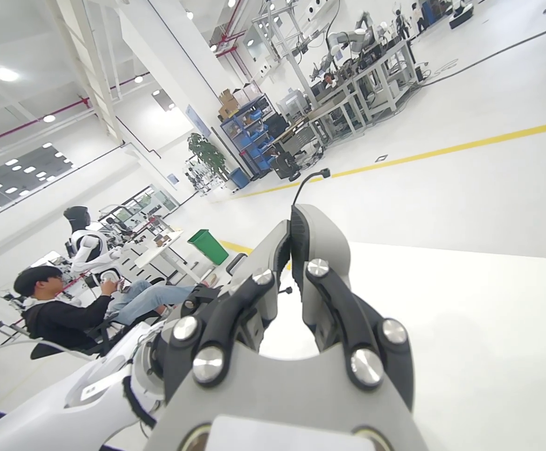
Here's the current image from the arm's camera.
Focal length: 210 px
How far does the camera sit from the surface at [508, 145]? 131 cm.
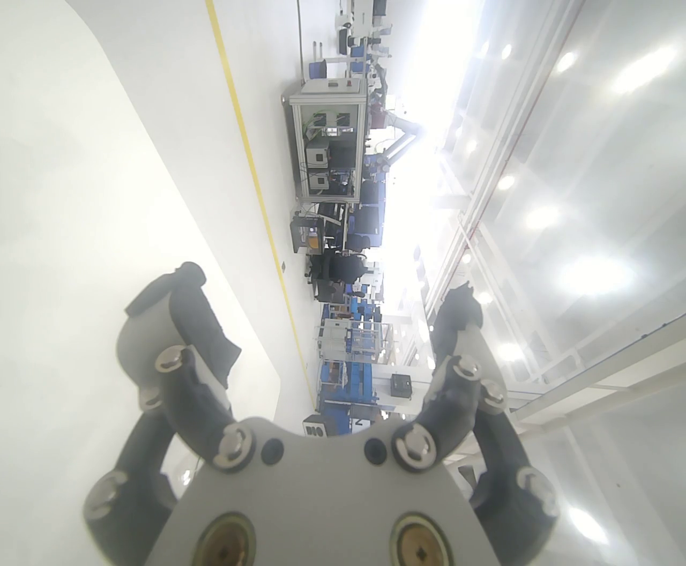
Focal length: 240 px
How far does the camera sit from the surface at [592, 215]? 324 cm.
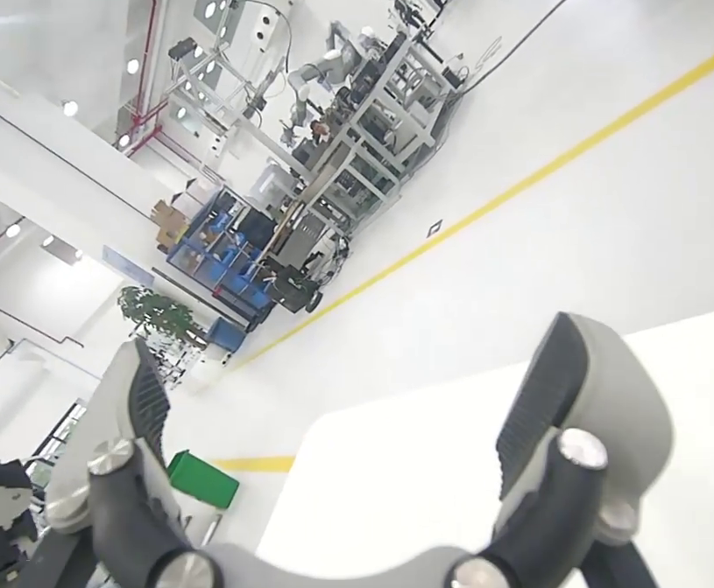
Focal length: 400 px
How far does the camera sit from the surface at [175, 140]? 663 cm.
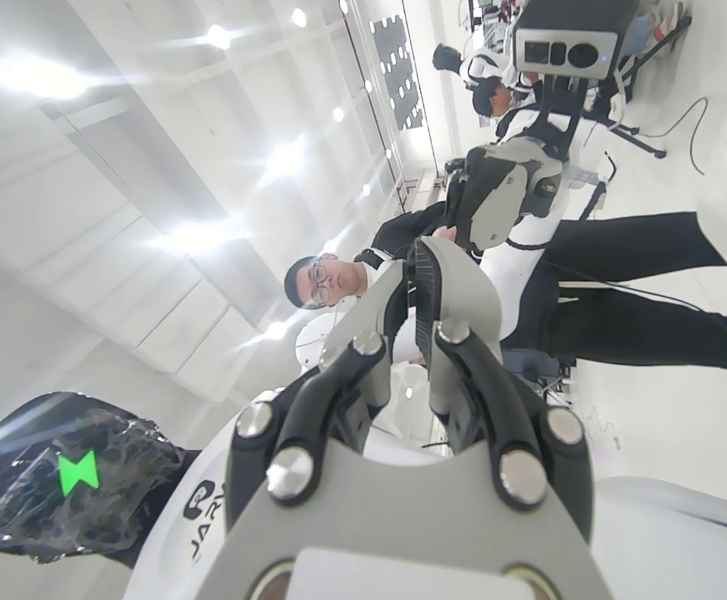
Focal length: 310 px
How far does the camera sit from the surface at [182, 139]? 355 cm.
